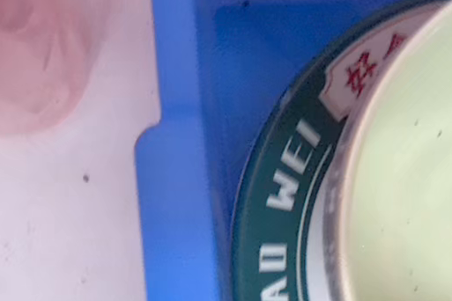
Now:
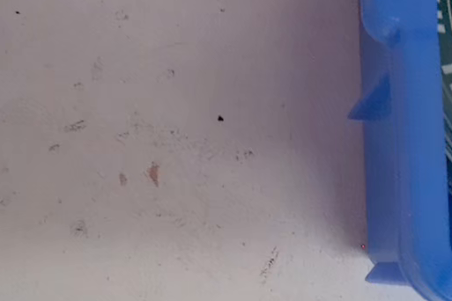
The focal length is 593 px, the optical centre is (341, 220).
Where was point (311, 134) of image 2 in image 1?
out of view
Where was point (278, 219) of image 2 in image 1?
out of view
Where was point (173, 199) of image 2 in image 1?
out of view
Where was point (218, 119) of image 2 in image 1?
out of view
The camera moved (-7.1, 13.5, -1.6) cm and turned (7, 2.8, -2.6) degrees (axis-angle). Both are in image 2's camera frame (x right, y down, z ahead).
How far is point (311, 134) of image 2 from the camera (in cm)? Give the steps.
Same point in image 1: out of view, so can't triangulate
Estimated depth ≈ 26.1 cm
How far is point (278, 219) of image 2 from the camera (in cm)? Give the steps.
Same point in image 1: out of view, so can't triangulate
Estimated depth ≈ 25.5 cm
